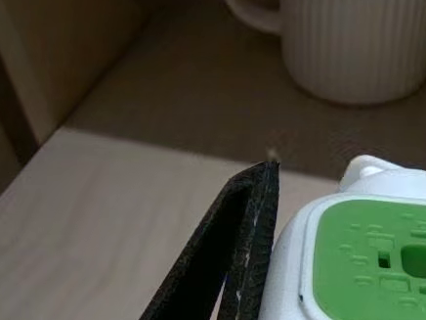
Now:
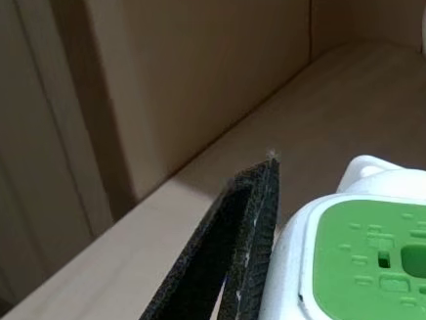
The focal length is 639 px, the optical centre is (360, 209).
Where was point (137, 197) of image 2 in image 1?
[38, 142]
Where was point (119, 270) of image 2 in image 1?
[43, 192]
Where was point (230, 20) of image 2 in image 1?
[78, 1]
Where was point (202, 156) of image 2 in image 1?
[83, 105]
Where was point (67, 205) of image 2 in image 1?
out of view
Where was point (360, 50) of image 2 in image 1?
[181, 9]
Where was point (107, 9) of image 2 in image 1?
out of view
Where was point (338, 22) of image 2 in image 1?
out of view
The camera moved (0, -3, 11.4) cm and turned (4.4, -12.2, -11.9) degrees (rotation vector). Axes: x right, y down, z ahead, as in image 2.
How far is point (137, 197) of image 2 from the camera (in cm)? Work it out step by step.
Match in image 1: (38, 142)
Lens distortion: small
Corrected for the turn = (38, 142) rotated by (-4.4, 12.2, 11.9) degrees = (209, 148)
Shift in x = 209 - 137 = 72 px
Pixels from centre = 209 - 360 = -151 px
Depth = (focal length · move right - pixels from centre · move ahead) / shift = (639 · 0 - (-151) · 11.4) / 72 = (0 - (-1721.4)) / 72 = 1721.4 / 72 = 23.9 cm
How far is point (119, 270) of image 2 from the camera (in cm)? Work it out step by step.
Match in image 1: (43, 192)
Lens distortion: small
Corrected for the turn = (43, 192) rotated by (-4.4, 12.2, 11.9) degrees = (203, 194)
Shift in x = 203 - 119 = 84 px
Pixels from centre = 203 - 360 = -157 px
Depth = (focal length · move right - pixels from centre · move ahead) / shift = (639 · 0 - (-157) · 11.4) / 84 = (0 - (-1789.8)) / 84 = 1789.8 / 84 = 21.3 cm
